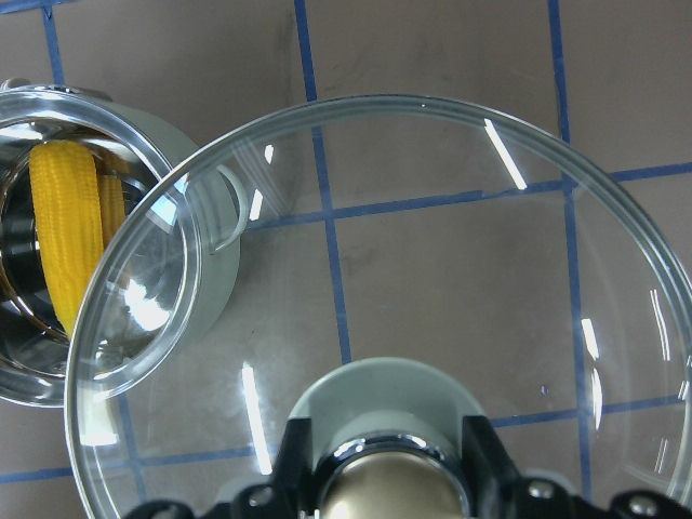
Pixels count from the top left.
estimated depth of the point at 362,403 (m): 0.147
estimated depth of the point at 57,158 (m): 0.399
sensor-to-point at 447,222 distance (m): 0.494
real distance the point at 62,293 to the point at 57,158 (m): 0.110
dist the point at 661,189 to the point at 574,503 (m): 0.472
